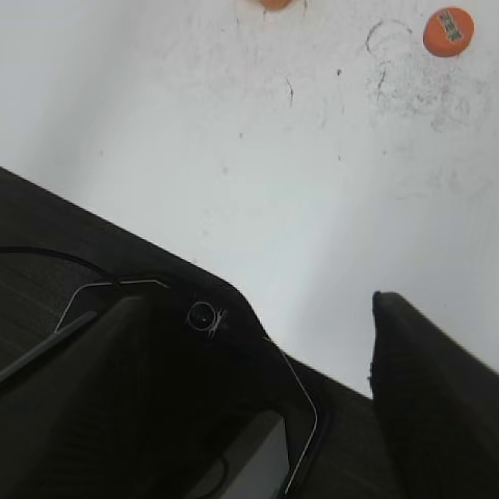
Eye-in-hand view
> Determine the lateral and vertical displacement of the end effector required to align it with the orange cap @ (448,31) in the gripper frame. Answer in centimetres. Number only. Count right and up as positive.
(+12.0, +5.4)
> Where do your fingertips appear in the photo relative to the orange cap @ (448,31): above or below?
below
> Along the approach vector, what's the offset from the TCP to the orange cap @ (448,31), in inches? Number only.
9.2
